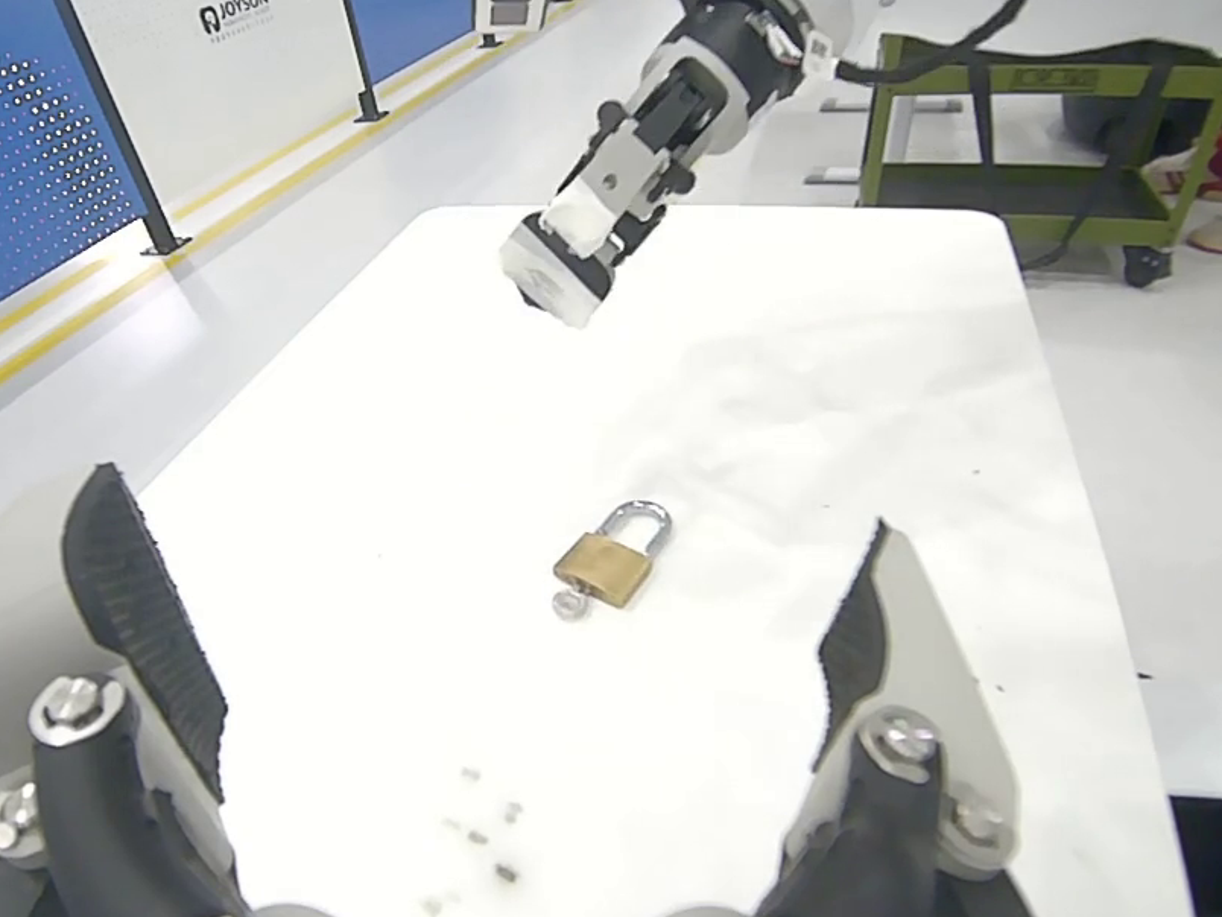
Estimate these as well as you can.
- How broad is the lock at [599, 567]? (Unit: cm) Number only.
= 4.4
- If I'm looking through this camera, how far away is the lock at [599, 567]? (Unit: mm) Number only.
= 396
